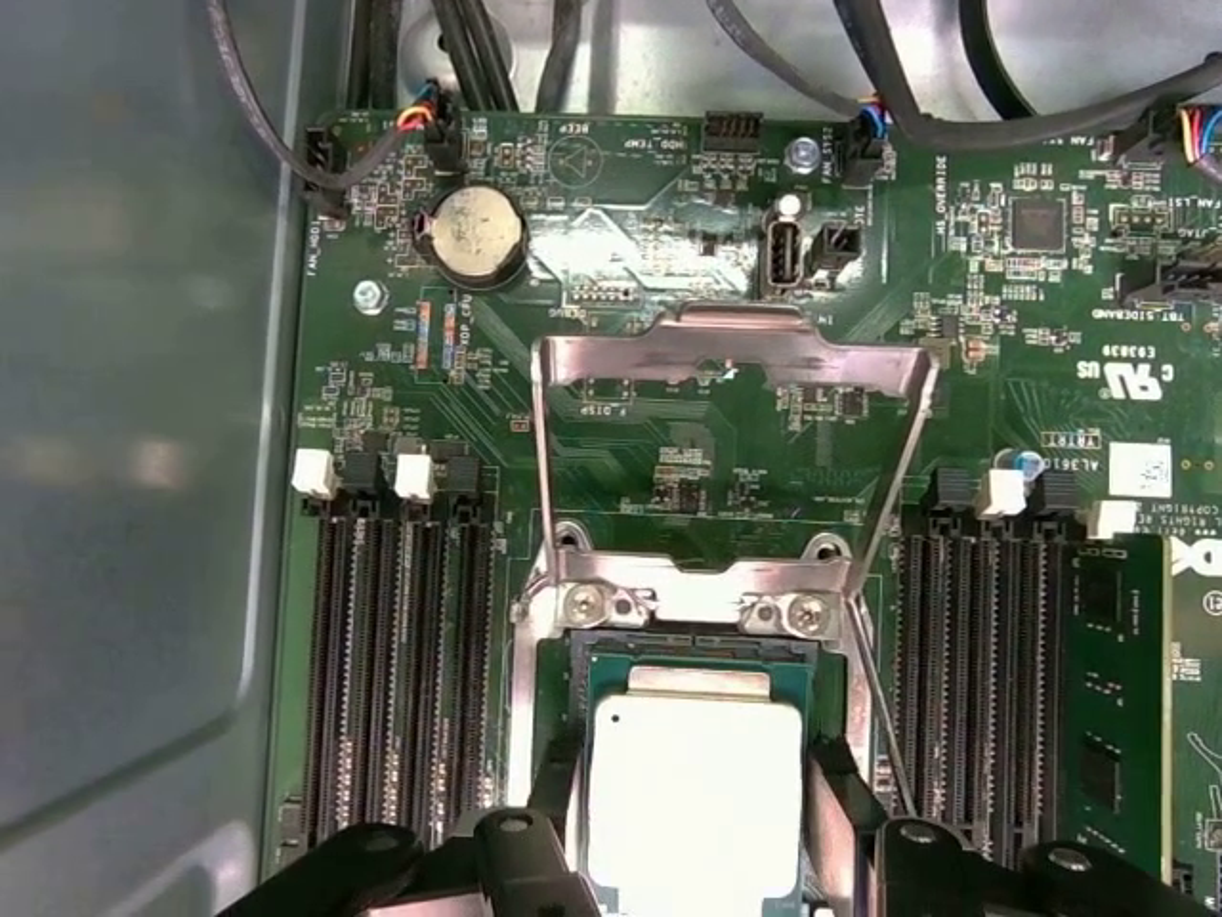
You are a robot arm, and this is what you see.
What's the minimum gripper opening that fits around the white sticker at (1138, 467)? 13 millimeters
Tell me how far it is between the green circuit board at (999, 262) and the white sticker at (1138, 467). 53 millimeters
